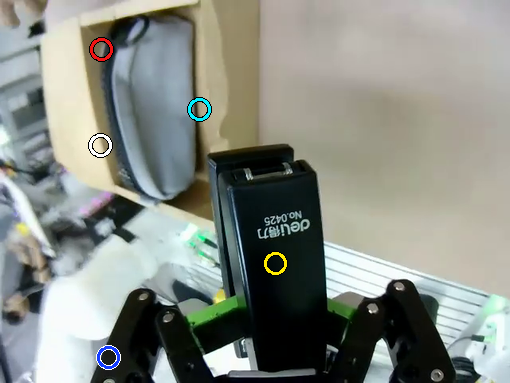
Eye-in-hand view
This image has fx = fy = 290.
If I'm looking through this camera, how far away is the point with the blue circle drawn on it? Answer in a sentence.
It's 79 millimetres away.
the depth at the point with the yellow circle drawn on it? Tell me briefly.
Roughly 95 millimetres.
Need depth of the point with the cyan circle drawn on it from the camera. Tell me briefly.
Depth: 337 millimetres.
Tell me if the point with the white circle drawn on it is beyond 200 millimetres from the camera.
yes
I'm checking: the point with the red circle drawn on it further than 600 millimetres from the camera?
no
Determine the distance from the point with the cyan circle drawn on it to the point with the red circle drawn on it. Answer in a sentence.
My estimate is 148 millimetres.
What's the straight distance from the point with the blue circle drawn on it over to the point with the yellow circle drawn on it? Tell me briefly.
67 millimetres
